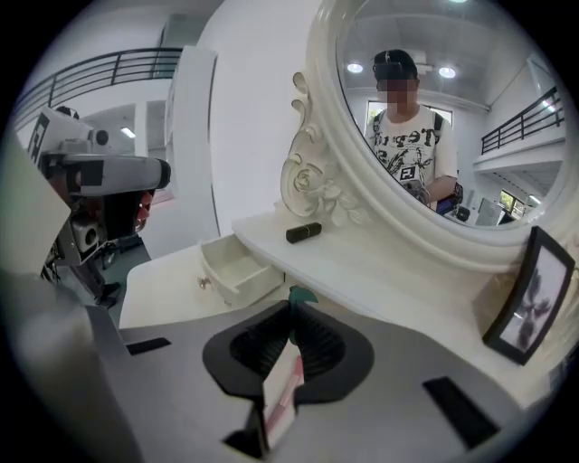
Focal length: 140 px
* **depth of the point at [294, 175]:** 29 cm
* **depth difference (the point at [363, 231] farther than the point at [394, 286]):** 7 cm
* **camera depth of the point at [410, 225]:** 15 cm
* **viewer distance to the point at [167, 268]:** 27 cm
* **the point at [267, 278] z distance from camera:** 21 cm
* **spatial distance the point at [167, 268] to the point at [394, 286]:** 47 cm
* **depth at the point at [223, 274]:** 27 cm
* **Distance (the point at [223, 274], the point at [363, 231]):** 29 cm
